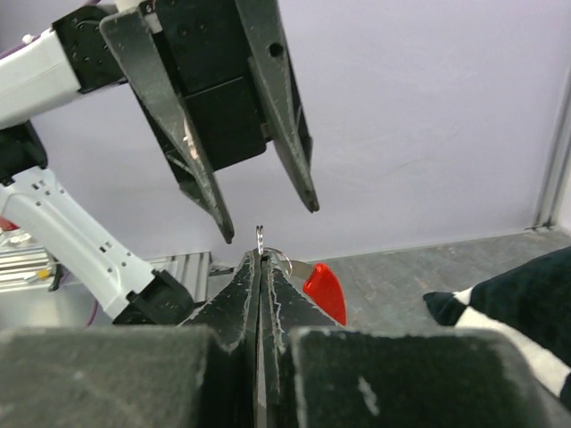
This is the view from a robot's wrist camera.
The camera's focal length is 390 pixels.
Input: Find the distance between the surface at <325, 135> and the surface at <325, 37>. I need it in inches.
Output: 6.5 in
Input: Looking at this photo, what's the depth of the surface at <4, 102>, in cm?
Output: 34.6 cm
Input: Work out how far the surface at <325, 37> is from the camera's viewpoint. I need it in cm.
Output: 65.0 cm
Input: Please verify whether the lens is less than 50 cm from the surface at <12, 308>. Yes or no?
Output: no
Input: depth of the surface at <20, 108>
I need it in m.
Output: 0.343 m
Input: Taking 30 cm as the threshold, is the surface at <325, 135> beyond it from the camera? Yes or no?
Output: yes
